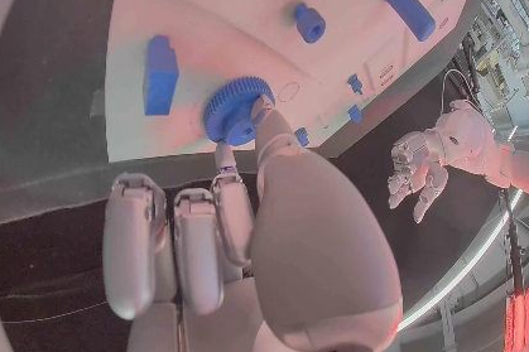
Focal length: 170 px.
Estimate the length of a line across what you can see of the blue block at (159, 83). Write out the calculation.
True span ≈ 3.0 cm
Edge pixels: (157, 115), (164, 37)
Span in pixels = √((164 − 157)² + (115 − 37)²) = 78 px
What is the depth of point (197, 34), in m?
0.071
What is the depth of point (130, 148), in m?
0.104
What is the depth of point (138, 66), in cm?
6.4
